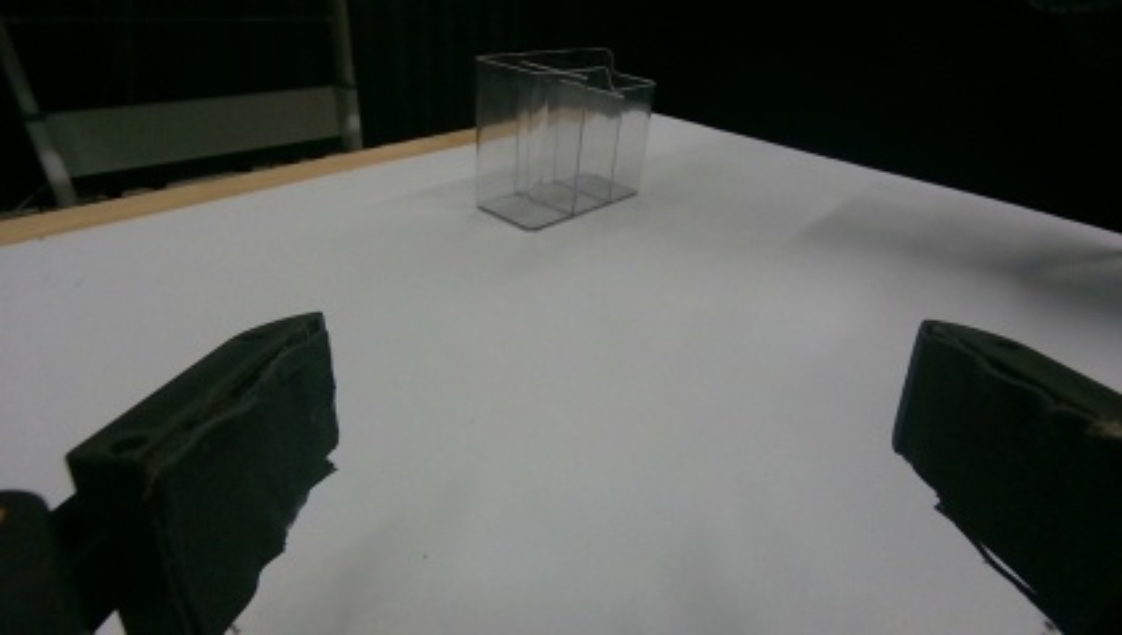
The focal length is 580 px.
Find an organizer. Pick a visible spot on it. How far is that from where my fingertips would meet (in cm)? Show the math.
Where the fingertips would meet: at (610, 356), depth ≈ 11.4 cm
Organizer: at (562, 112), depth ≈ 37.0 cm
Forward = object depth - fingertip depth = 37.0 - 11.4 = 25.6 cm
Right of the fingertips ≈ -0.9 cm
Down from the fingertips ≈ -14.0 cm
Distance = sqrt(forward^2 + right^2 + down^2) = sqrt(25.6^2 + (-0.9)^2 + (-14.0)^2) = 29.2 cm
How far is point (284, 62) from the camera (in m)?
1.917
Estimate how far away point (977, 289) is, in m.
0.370
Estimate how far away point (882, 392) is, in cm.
26.8
